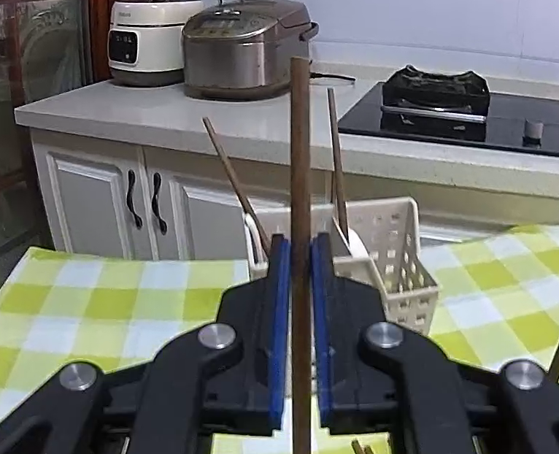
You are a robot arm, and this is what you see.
What is the depth separation between the point at x=202, y=363 and the point at x=401, y=283, the farther of the two?
a: 823 mm
b: 522 mm
c: 331 mm
d: 210 mm
c
distance camera the point at x=244, y=387
a: 39 mm
b: 152 mm
c: 77 mm
d: 298 mm
c
What's the camera depth reading for the point at x=453, y=239?
a: 1276 mm
b: 694 mm
c: 2345 mm
b
Give the 3D distance separating the point at x=494, y=283 and the point at x=453, y=239.
a: 321 mm
b: 121 mm
c: 521 mm
d: 197 mm
d
Check: the point at x=59, y=134 nearer than 2000 mm to camera?
a: Yes
b: No
a
Tell me the distance from the viewpoint to the point at x=542, y=222.
a: 1122 mm
b: 620 mm
c: 343 mm
b
Can you tell how far the point at x=494, y=283 is from the camera?
a: 1171 mm
b: 769 mm
c: 505 mm
c
